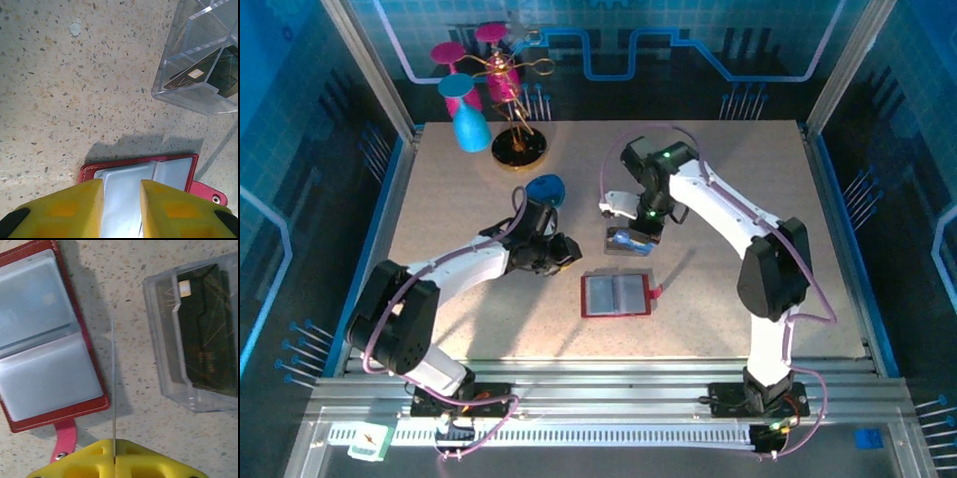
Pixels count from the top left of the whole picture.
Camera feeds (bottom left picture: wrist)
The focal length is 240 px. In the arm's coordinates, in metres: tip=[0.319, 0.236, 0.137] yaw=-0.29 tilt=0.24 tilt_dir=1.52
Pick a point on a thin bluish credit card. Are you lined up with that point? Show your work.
Thin bluish credit card: pixel (114, 380)
Where the gripper would land: (121, 371)
Offset right in the image ≈ -0.007 m
Offset up in the image ≈ -0.009 m
Image right, in the arm's axes = (cos(yaw), sin(yaw)) = (cos(-0.29), sin(-0.29)) = (0.958, -0.286)
Image up, in the arm's axes = (-sin(yaw), cos(yaw)) = (0.286, 0.958)
Move = offset right × image right + offset up × image up = -0.007 × (0.958, -0.286) + (-0.009) × (0.286, 0.958) = (-0.009, -0.007) m
New position = tip + move = (0.319, 0.236) + (-0.009, -0.007) = (0.310, 0.229) m
Distance to move = √((-0.009)² + (-0.007)²) = 0.011 m
Lined up (within 0.02 m)? 0.011 < 0.02, so yes
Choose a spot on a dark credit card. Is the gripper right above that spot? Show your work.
Dark credit card: pixel (206, 326)
Where the gripper would land: (121, 371)
Offset right in the image ≈ 0.059 m
Offset up in the image ≈ 0.043 m
Image right, in the arm's axes = (cos(yaw), sin(yaw)) = (cos(-0.29), sin(-0.29)) = (0.958, -0.286)
Image up, in the arm's axes = (-sin(yaw), cos(yaw)) = (0.286, 0.958)
Move = offset right × image right + offset up × image up = 0.059 × (0.958, -0.286) + 0.043 × (0.286, 0.958) = (0.069, 0.024) m
New position = tip + move = (0.319, 0.236) + (0.069, 0.024) = (0.388, 0.260) m
Distance to move = √(0.069² + 0.024²) = 0.073 m
Lined up (within 0.02 m)? 0.073 ≥ 0.02, so no
